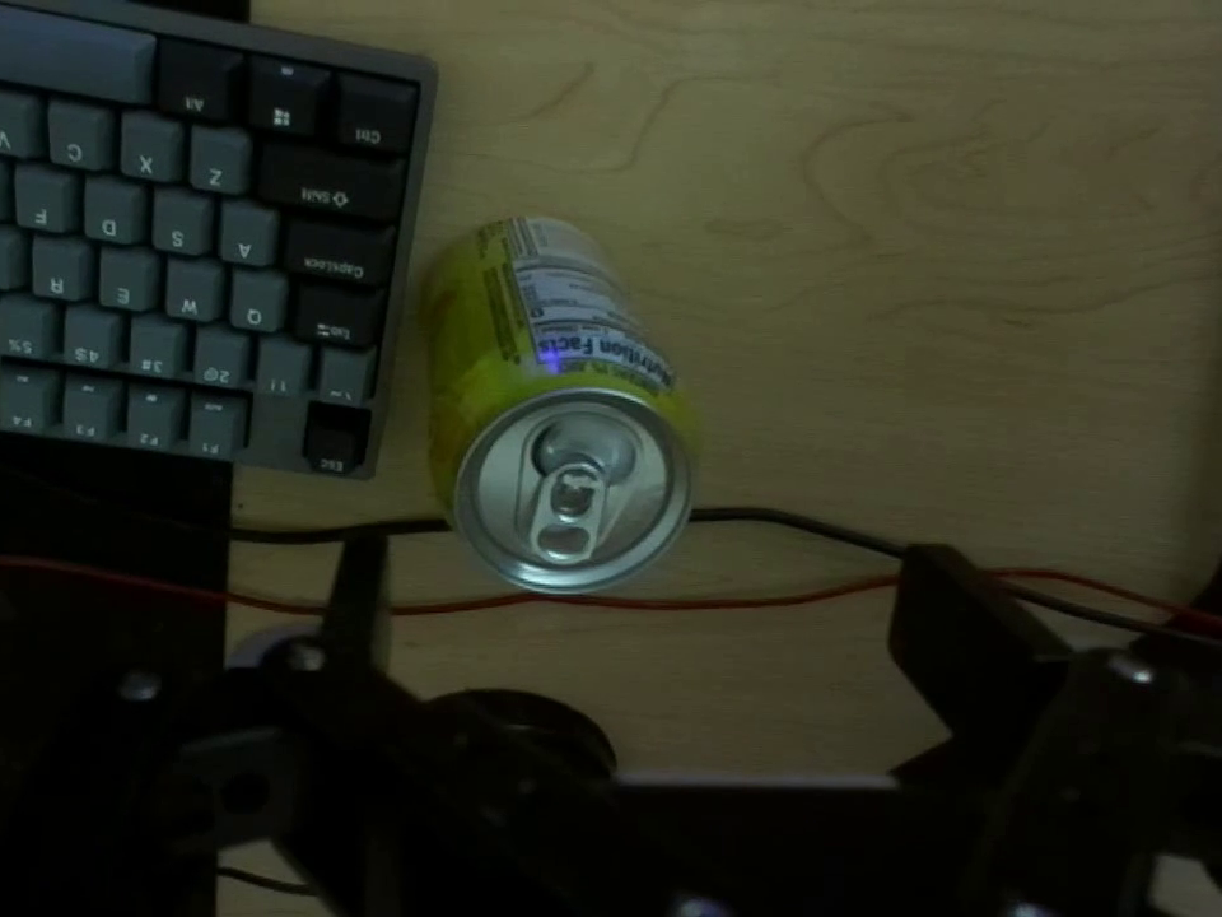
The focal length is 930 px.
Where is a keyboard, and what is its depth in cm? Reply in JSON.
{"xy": [38, 214], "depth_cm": 27.2}
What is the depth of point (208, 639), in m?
0.38
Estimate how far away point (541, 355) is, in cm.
21.4
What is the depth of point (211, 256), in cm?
28.7
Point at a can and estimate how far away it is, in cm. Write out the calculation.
Pixel: (564, 450)
Edges: (430, 412), (683, 397)
Size in pixels = sqrt((683 - 430)**2 + (412 - 397)**2) = 253 px
True size ~ 6.0 cm
Distance = focal length * true size / size in pixels = 930 * 6.0 / 253 = 22.1 cm
